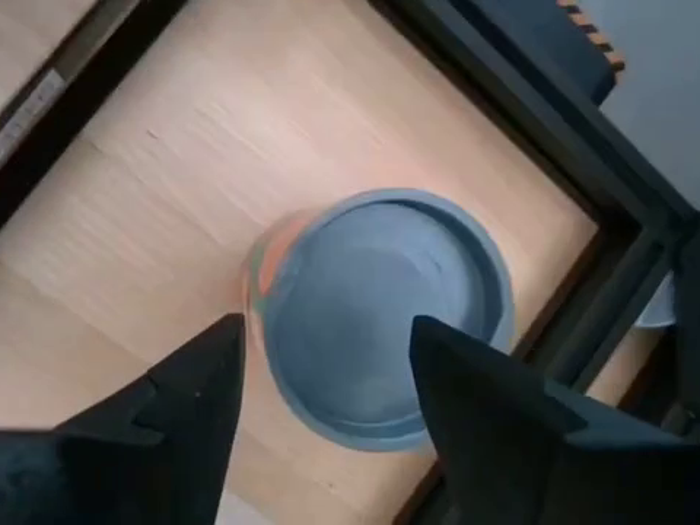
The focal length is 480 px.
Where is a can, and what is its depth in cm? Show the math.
Location: (388, 309)
Edge pixels: (348, 198), (428, 439)
Span in pixels = sqrt((428 - 348)^2 + (439 - 198)^2) = 254 px
Physical span ≈ 6.0 cm
Distance = focal length * physical span / span in pixels = 480 * 6.0 / 254 = 11.3 cm
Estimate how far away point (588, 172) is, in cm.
16.5
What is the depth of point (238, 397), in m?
0.10
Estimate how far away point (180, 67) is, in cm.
15.3
